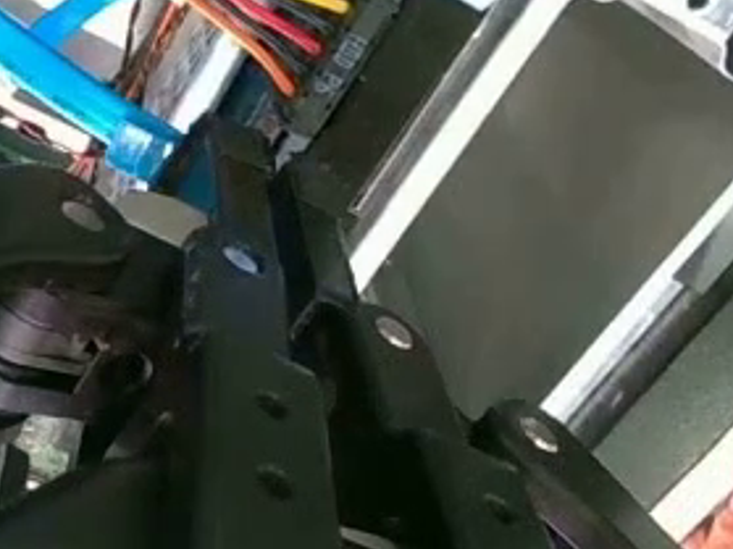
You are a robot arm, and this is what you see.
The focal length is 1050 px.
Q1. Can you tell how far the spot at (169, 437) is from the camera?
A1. ~88 mm

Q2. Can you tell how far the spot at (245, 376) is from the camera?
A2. ~92 mm

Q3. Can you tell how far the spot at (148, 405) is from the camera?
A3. ~98 mm

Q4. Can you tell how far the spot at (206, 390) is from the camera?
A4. ~88 mm

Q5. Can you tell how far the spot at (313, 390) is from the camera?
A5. ~97 mm

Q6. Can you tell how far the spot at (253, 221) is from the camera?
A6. ~129 mm

